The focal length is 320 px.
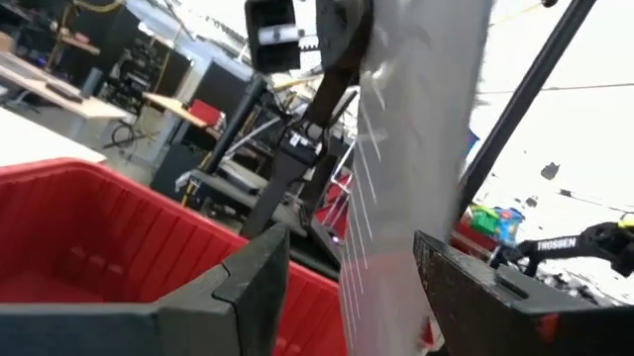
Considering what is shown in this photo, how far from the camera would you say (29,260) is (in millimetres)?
490

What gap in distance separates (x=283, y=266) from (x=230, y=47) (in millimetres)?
5175

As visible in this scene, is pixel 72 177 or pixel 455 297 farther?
pixel 72 177

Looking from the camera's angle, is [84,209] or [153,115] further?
[153,115]

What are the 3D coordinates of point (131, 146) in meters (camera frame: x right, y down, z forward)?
(-2.346, -0.425, 3.964)

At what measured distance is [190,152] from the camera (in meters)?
3.472

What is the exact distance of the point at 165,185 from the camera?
11.070 feet

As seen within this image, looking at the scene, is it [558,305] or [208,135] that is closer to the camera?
[558,305]

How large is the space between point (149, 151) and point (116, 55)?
4.898 ft

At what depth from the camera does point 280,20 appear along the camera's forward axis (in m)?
0.259

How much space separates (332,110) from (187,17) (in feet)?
16.572

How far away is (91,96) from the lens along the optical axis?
2315 mm

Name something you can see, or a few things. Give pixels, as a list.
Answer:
- sheet (381, 227)

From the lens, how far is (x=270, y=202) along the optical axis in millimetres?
629

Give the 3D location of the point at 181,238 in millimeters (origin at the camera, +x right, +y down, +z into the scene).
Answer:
(-248, 104, 574)

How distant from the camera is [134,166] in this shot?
3.605 meters

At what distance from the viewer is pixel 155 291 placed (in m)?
0.566

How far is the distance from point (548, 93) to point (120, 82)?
17.486ft
